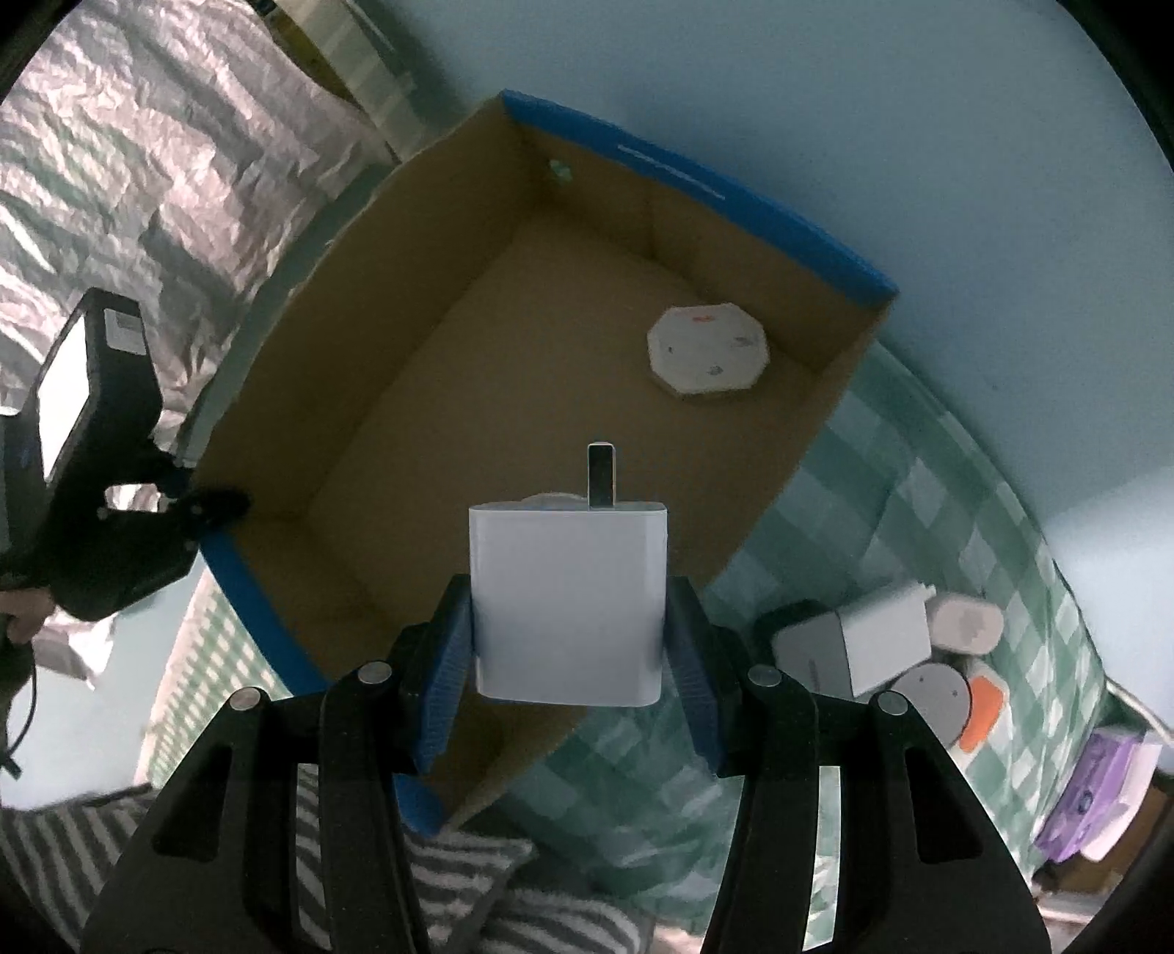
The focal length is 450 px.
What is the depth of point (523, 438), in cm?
27.4
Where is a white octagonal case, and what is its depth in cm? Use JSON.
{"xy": [706, 351], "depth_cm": 23.8}
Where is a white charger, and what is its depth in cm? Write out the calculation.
Pixel: (569, 602)
Endpoints: (470, 574), (667, 574)
Size in the image = 667 - 470 = 197 px
Actual size ~ 4.7 cm
Depth = focal length * actual size / size in the image = 450 * 4.7 / 197 = 10.7 cm
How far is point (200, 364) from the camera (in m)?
0.35
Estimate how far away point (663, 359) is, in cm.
24.3
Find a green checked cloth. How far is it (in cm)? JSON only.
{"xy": [843, 514], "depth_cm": 23.4}
